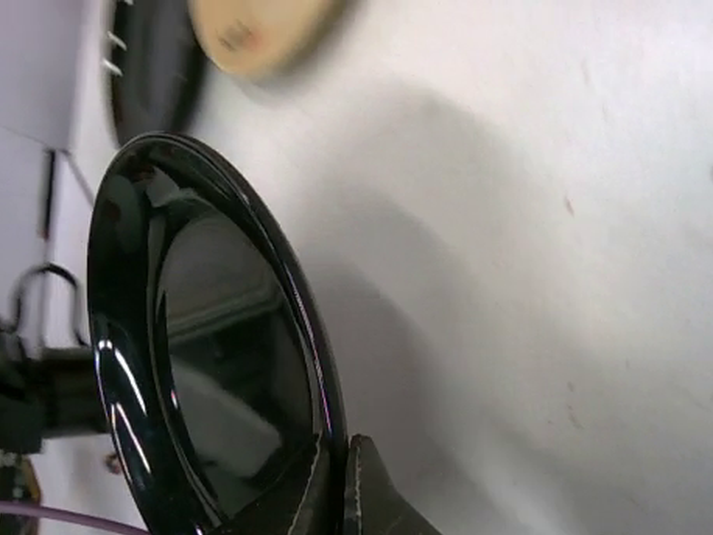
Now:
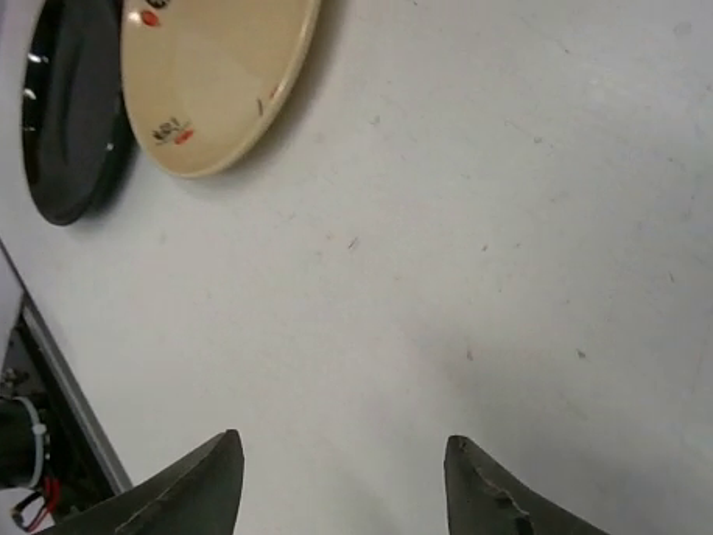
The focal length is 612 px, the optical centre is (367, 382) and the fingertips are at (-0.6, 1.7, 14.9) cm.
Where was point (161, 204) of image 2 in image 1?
[232, 118]
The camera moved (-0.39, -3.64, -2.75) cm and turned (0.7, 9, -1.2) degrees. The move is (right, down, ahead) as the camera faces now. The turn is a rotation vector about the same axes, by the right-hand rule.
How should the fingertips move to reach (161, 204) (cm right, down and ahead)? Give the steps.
Match in image 1: (232, 118)
Lens distortion: small
Without the rotation = (232, 118) rotated by (-0.7, -9, 1.2) degrees = (134, 110)
Disparity in y = 110 - 204 = -94 px
Pixels from centre = 110 - 382 = -272 px
Depth = (focal length * move down - pixels from centre * move ahead) / disparity = (612 * (-3.64) - (-272) * (-2.75)) / (-94) = (-2227.68 - 748) / (-94) = -2975.68 / (-94) = 31.7 cm
Right of the camera ≈ -10.8 cm
Down from the camera ≈ -9.3 cm
From the fingertips = (right, down, depth) - fingertips = (-10.8, -9.3, 31.7) - (-0.6, 1.7, 14.9) = (-10.2, -11.0, 16.8) cm
Would the fingertips close on that exact spot? no
